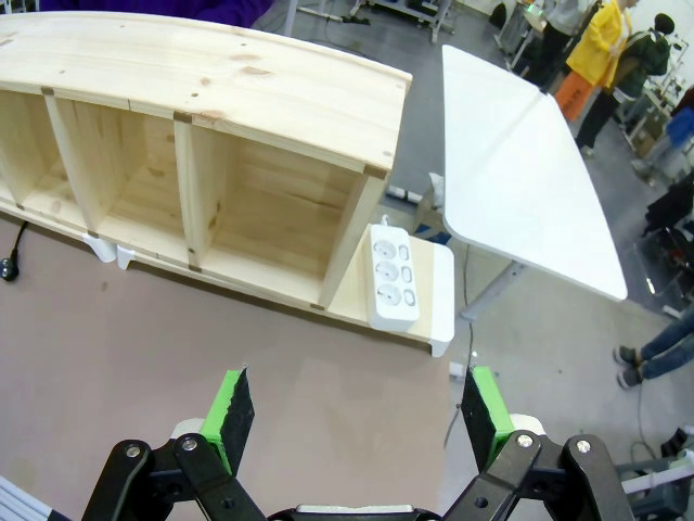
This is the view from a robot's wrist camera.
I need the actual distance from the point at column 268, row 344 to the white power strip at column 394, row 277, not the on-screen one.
0.22 m
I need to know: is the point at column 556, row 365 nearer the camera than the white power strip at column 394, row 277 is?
no
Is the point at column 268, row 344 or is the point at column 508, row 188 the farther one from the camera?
the point at column 508, row 188
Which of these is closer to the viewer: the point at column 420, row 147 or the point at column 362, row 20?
the point at column 420, row 147
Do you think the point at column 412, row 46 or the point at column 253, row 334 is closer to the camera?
the point at column 253, row 334
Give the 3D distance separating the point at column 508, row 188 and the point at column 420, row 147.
1.77 m
